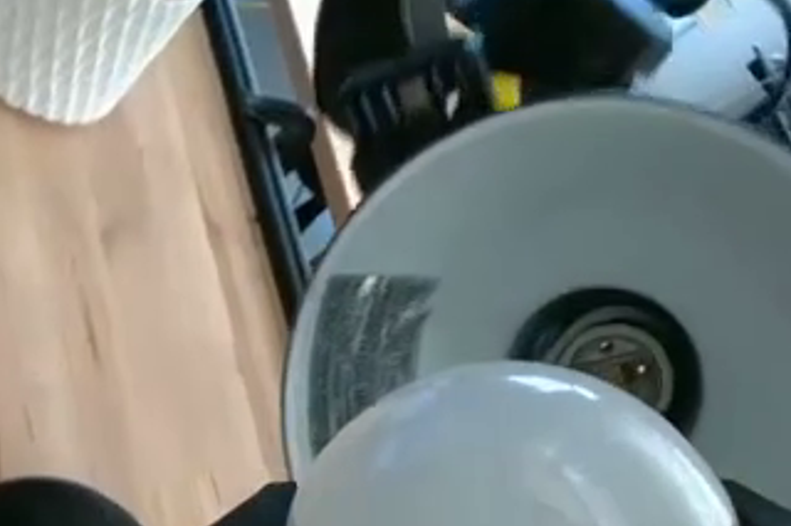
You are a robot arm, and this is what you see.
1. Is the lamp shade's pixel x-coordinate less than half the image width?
No
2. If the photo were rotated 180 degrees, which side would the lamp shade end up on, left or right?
Left
